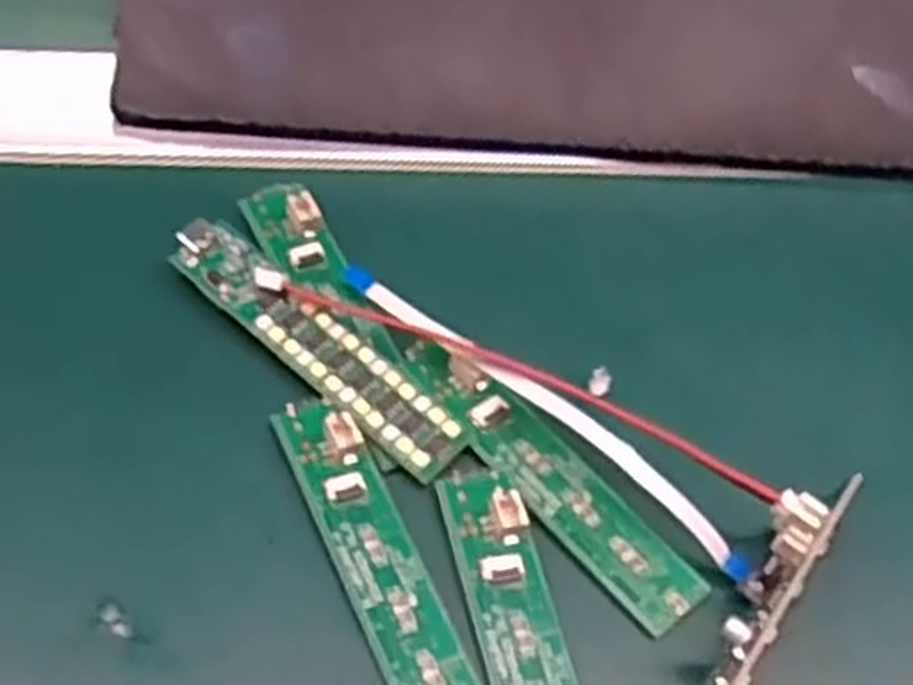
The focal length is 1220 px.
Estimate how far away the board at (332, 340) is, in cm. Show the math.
Edge pixels: (182, 226), (452, 460)
Physical size ≈ 8.4 cm
Size in the image = √((452 - 182)² + (460 - 226)²) = 357 px
Depth = focal length · physical size / size in the image = 1220 · 8.4 / 357 = 28.7 cm
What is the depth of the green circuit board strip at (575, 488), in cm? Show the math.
Edge pixels: (414, 342), (687, 615)
Physical size ≈ 8.6 cm
Size in the image = √((687 - 414)² + (615 - 342)²) = 386 px
Depth = focal length · physical size / size in the image = 1220 · 8.6 / 386 = 27.2 cm
